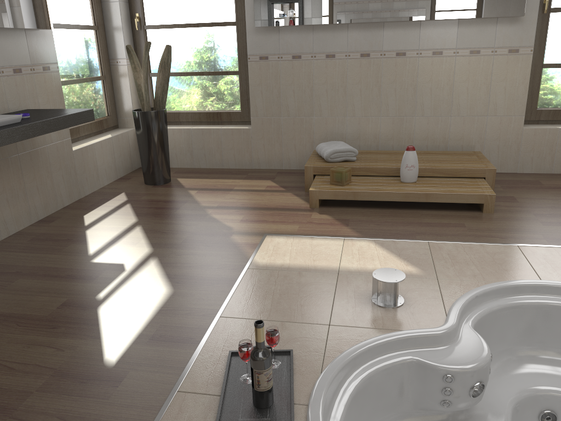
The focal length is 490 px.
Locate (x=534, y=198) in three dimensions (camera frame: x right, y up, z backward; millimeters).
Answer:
(1906, 92, -3639)

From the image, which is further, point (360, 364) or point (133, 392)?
point (360, 364)

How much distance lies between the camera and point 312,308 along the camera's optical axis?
7.30ft

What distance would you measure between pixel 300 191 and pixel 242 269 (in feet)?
4.87

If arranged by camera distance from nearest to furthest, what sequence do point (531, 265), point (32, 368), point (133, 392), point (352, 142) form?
point (133, 392)
point (32, 368)
point (531, 265)
point (352, 142)

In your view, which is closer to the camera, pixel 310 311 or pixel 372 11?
pixel 310 311

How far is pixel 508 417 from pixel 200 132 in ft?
11.8

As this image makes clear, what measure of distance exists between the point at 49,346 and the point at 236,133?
3039 mm

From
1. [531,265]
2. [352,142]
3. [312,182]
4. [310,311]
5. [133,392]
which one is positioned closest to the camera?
[133,392]

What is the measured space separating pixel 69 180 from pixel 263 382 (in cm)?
290

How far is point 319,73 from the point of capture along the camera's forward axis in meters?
4.37

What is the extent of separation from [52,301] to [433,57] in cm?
348

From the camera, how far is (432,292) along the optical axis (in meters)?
2.33

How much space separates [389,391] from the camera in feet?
6.40

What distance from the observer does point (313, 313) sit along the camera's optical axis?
2183 millimetres

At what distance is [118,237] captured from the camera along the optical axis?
3150 millimetres

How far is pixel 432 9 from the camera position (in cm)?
396

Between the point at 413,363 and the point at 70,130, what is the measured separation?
341 centimetres

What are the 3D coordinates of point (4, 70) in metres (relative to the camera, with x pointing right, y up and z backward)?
(-1.78, 0.91, -3.14)

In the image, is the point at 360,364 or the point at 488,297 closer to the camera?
the point at 360,364

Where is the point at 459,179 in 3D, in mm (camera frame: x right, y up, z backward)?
(1354, 234, -3678)

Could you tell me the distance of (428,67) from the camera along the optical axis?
13.7ft

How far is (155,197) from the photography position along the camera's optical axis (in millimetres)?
3959
